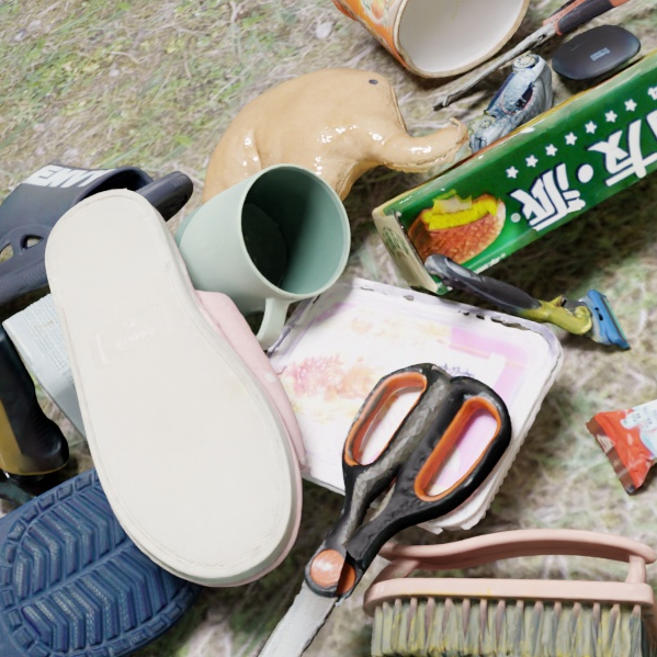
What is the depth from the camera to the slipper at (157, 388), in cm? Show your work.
Edge pixels: (119, 190), (235, 586)
Actual size across the view ≈ 24.4 cm
Size in the image = √((235 - 119)² + (586 - 190)²) = 413 px
Focal length ≈ 1010 px
Distance = focal length × actual size / size in the image = 1010 × 24.4 / 413 = 59.7 cm
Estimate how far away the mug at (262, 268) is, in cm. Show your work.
Edge pixels: (318, 176), (204, 291)
Actual size across the view ≈ 10.5 cm
Size in the image = √((318 - 204)² + (291 - 176)²) = 162 px
Distance = focal length × actual size / size in the image = 1010 × 10.5 / 162 = 65.5 cm
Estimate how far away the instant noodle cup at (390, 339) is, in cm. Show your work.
Edge pixels: (278, 342), (522, 443)
Actual size across the view ≈ 15.7 cm
Size in the image = √((522 - 278)² + (443 - 342)²) = 264 px
Distance = focal length × actual size / size in the image = 1010 × 15.7 / 264 = 60.1 cm
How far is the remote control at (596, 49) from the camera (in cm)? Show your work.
Edge pixels: (553, 69), (637, 37)
Actual size across the view ≈ 6.4 cm
Size in the image = √((637 - 553)² + (69 - 37)²) = 90 px
Distance = focal length × actual size / size in the image = 1010 × 6.4 / 90 = 71.8 cm
